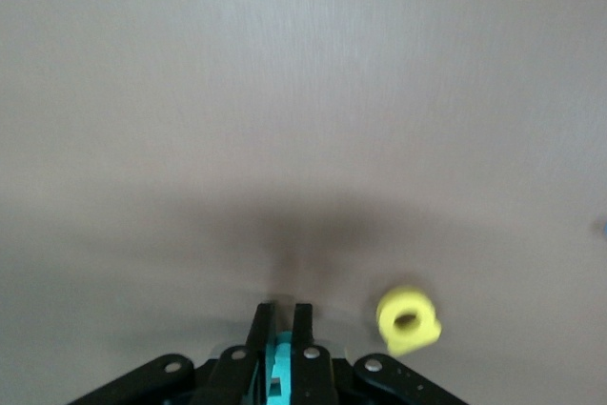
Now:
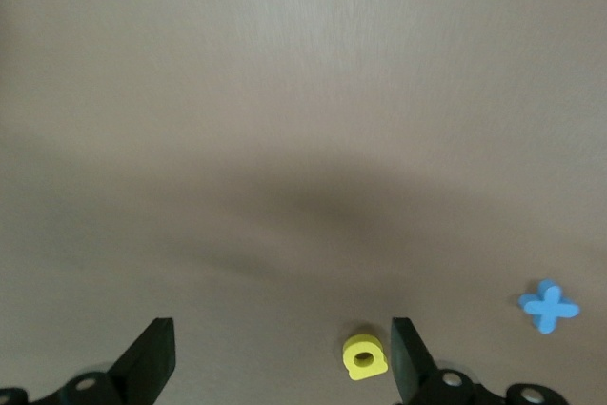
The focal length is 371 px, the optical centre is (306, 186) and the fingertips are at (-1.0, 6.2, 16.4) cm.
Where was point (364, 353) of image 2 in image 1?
[407, 314]
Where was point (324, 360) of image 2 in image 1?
[348, 335]
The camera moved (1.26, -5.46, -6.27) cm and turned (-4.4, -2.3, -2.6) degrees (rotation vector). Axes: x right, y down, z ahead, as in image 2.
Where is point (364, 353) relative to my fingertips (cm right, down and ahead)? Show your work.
Match in image 1: (407, 314)
Lens distortion: small
Corrected for the turn = (407, 314) rotated by (4.4, 2.3, 2.6) degrees = (415, 289)
Disparity in y = 289 − 353 = -64 px
Pixels from centre = 289 − 186 = 103 px
Depth = (focal length × move down − pixels from centre × move ahead) ÷ disparity = (371 × (-5.46) − 103 × (-6.27)) ÷ (-64) = (-2025.66 − (-645.81)) ÷ (-64) = -1379.85 ÷ (-64) = 21.6 cm
Right of the camera = (x − centre x) × depth ÷ focal length = (364 − 306) × 21.6 ÷ 371 = 3.4 cm
Down from the camera = (y − centre y) × depth ÷ focal length = (353 − 186) × 21.6 ÷ 371 = 9.7 cm
Offset = (right, down, depth) − fingertips = (3.4, 9.7, 21.6) − (-1.0, 6.2, 16.4) = (4.4, 3.5, 5.2) cm
Between the fingers? no
